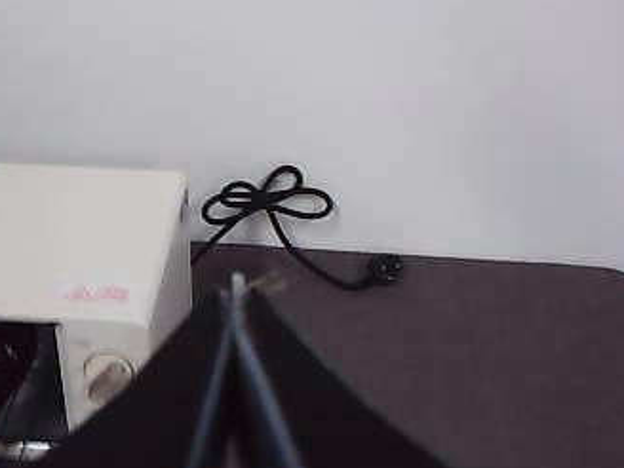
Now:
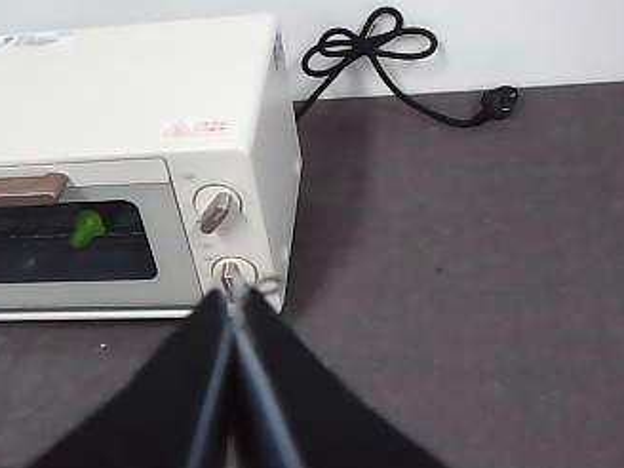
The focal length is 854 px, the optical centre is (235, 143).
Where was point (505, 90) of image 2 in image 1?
[390, 258]
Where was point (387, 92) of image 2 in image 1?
[279, 244]
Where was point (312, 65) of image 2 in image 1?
[212, 213]
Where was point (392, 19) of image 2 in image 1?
[293, 178]
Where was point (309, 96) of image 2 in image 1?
[205, 241]
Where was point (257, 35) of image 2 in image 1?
[167, 198]
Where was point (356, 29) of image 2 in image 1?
[258, 183]
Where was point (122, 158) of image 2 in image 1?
[17, 319]
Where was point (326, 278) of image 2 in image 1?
hidden
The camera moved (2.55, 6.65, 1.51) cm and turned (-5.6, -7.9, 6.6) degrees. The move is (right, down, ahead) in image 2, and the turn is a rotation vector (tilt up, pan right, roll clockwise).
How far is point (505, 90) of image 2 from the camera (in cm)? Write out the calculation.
Same point in image 1: (390, 258)
Lens distortion: small
Without the rotation = (390, 258) rotated by (5.6, 7.9, -6.6) degrees = (522, 151)
Parallax in y = 151 − 90 = 61 px
Pixels from centre = 151 − 143 = 8 px
Depth = (focal length × move down − pixels from centre × move ahead) ÷ parallax = (854 × 6.65 − 8 × 1.51) ÷ 61 = (5679.1 − 12.08) ÷ 61 = 5667.02 ÷ 61 = 92.9 cm
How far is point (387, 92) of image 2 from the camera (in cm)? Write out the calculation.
Same point in image 1: (279, 244)
Lens distortion: small
Without the rotation = (279, 244) rotated by (5.6, 7.9, -6.6) degrees = (405, 149)
Parallax in y = 149 − 92 = 57 px
Pixels from centre = 149 − 143 = 6 px
Depth = (focal length × move down − pixels from centre × move ahead) ÷ parallax = (854 × 6.65 − 6 × 1.51) ÷ 57 = (5679.1 − 9.06) ÷ 57 = 5670.04 ÷ 57 = 99.5 cm
